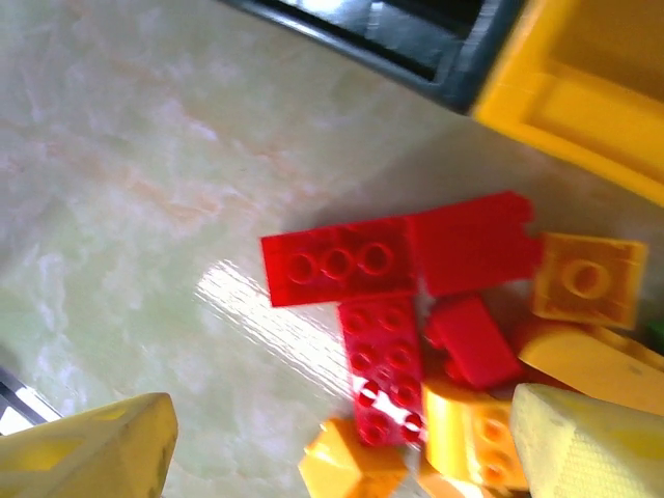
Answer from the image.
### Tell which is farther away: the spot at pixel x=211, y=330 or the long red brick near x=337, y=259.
spot at pixel x=211, y=330

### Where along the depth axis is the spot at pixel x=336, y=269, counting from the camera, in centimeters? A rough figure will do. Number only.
17

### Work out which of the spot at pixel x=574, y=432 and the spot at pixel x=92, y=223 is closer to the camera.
spot at pixel x=574, y=432

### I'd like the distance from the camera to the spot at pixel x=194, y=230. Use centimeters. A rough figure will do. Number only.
21

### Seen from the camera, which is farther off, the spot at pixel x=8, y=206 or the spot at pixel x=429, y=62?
spot at pixel x=8, y=206

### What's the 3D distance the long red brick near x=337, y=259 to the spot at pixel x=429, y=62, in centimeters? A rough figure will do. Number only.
8

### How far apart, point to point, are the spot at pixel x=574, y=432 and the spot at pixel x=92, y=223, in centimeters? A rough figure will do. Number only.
24

